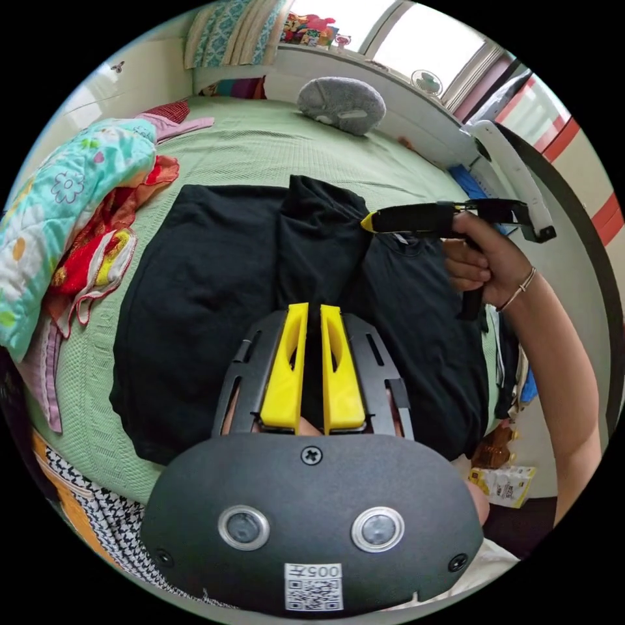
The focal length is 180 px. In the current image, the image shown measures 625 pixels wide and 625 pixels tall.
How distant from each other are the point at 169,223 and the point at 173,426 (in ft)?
0.91

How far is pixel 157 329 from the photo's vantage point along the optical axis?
0.505ft

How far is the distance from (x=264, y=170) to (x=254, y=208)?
243 mm

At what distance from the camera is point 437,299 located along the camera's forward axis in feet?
1.30

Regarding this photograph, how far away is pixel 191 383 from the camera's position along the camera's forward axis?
0.546ft

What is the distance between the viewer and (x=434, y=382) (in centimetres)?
32.8

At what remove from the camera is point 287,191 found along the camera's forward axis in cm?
28.2

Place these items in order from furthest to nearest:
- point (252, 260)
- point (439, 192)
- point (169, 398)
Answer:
point (439, 192) > point (252, 260) > point (169, 398)

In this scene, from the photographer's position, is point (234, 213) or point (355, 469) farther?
point (234, 213)

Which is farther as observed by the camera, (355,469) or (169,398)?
(169,398)

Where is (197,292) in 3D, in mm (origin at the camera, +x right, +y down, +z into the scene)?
(-139, -28, 190)

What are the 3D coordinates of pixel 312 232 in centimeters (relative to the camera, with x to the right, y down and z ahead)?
(-0.2, -13.2, 27.1)

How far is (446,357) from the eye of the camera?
0.35 m

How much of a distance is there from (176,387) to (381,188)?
0.72 metres

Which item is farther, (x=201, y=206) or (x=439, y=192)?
(x=439, y=192)

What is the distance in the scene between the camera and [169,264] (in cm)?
18.3

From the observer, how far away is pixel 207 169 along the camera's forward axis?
340mm

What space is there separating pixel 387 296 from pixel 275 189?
28.9 centimetres

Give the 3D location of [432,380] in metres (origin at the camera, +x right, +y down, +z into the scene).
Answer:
(0.253, 0.137, 0.327)

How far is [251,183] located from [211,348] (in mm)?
391

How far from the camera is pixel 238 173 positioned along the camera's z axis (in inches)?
14.16

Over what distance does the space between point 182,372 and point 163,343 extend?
0.04 meters

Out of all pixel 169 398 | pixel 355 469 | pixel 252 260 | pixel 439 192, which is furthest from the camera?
pixel 439 192
